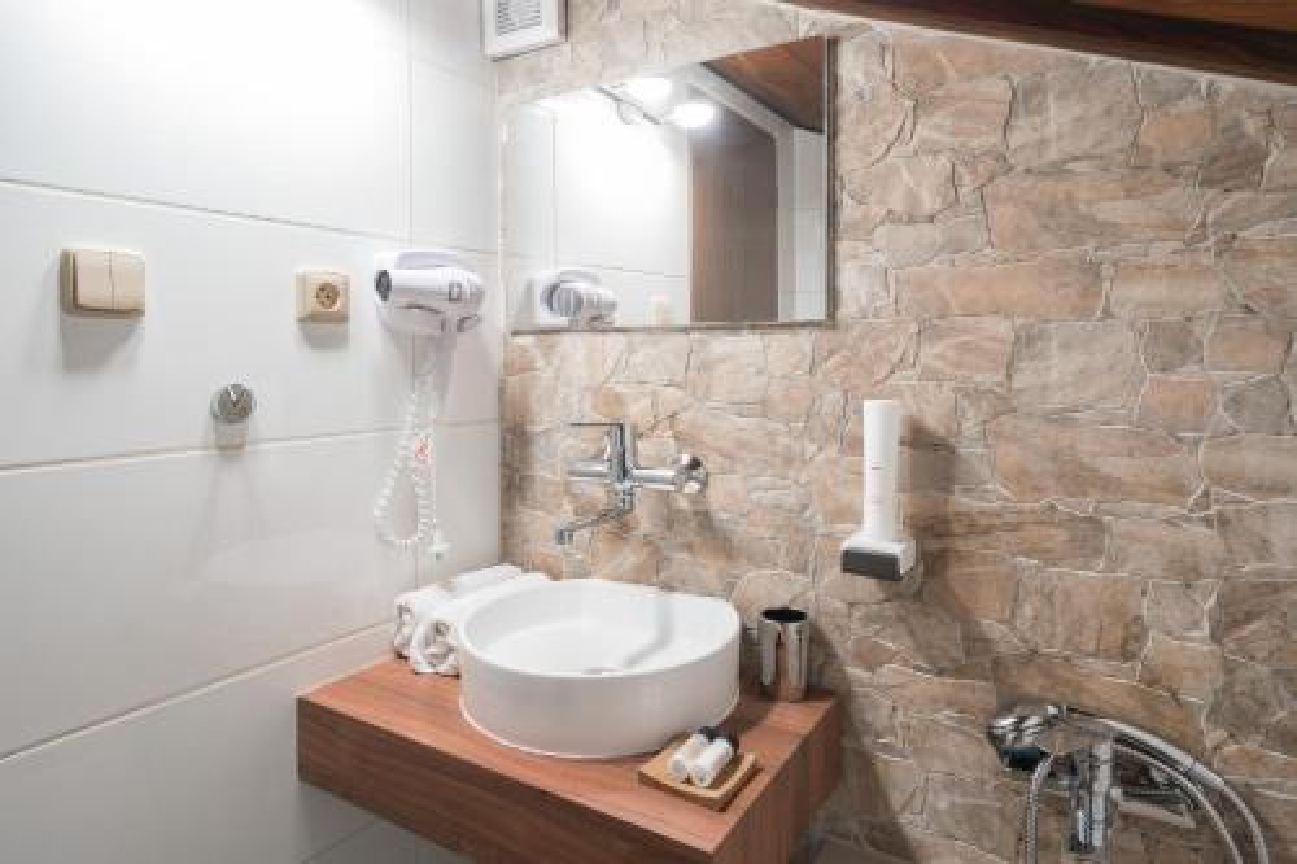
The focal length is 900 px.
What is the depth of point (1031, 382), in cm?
113.8
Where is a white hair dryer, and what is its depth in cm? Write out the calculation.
Position in the image: (437, 320)
Edge pixels: (408, 548), (431, 250)
Span in the image = √((431 - 408)² + (548 - 250)²) = 299 px
Physical span ≈ 46.4 cm
Depth = focal length × physical span / span in the image = 900 × 46.4 / 299 = 139.7 cm
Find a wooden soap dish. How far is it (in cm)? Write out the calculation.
Position in the image: (701, 792)
Edge pixels: (639, 774), (748, 779)
Span in the image = √((748 - 639)² + (779 - 774)²) = 109 px
Physical span ≈ 12.7 cm
Depth = focal length × physical span / span in the image = 900 × 12.7 / 109 = 104.9 cm
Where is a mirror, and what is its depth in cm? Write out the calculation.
Position in the image: (673, 198)
Edge pixels: (504, 252), (828, 149)
Span in the image = √((828 - 504)² + (252 - 149)²) = 340 px
Physical span ≈ 52.8 cm
Depth = focal length × physical span / span in the image = 900 × 52.8 / 340 = 139.8 cm
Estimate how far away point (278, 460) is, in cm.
124.9
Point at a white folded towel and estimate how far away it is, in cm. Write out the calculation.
Position in the image: (450, 616)
Edge pixels: (400, 652), (517, 569)
Span in the image = √((517 - 400)² + (652 - 569)²) = 143 px
Physical span ≈ 21.7 cm
Depth = focal length × physical span / span in the image = 900 × 21.7 / 143 = 136.6 cm
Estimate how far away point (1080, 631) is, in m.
1.125
